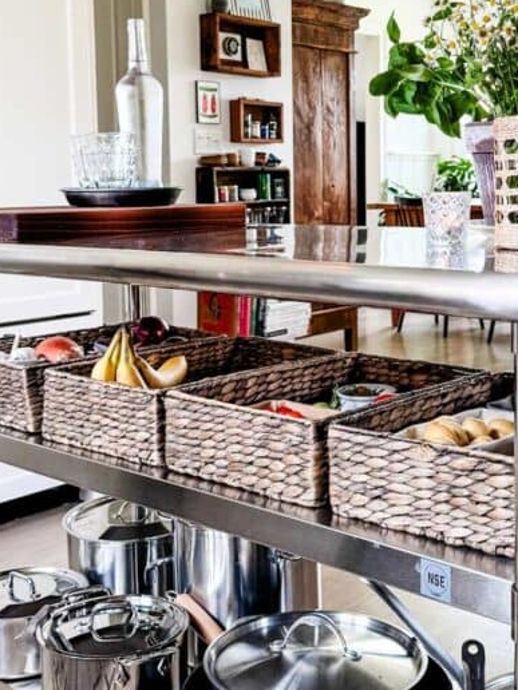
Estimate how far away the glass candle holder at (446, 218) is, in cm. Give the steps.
Endpoints: (446, 191), (446, 244)
Physical span ≈ 7.4 cm
Span in the image = 244 − 191 = 53 px
Focal length ≈ 940 px
Distance from the camera = focal length × physical span ÷ span in the image = 940 × 7.4 ÷ 53 = 131.2 cm
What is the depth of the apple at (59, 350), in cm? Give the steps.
Endpoints: (35, 355), (82, 347)
Physical span ≈ 8.4 cm
Span in the image = √((82 − 35)² + (355 − 347)²) = 48 px
Distance from the camera = focal length × physical span ÷ span in the image = 940 × 8.4 ÷ 48 = 164.5 cm
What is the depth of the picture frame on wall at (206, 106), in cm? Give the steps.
Endpoints: (208, 81), (208, 126)
Physical span ≈ 23.0 cm
Span in the image = 126 − 81 = 45 px
Distance from the camera = focal length × physical span ÷ span in the image = 940 × 23.0 ÷ 45 = 480.4 cm
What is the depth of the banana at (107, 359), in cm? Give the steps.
Endpoints: (121, 327), (109, 383)
Physical span ≈ 9.1 cm
Span in the image = √((121 − 109)² + (383 − 327)²) = 57 px
Distance from the camera = focal length × physical span ÷ span in the image = 940 × 9.1 ÷ 57 = 150.1 cm
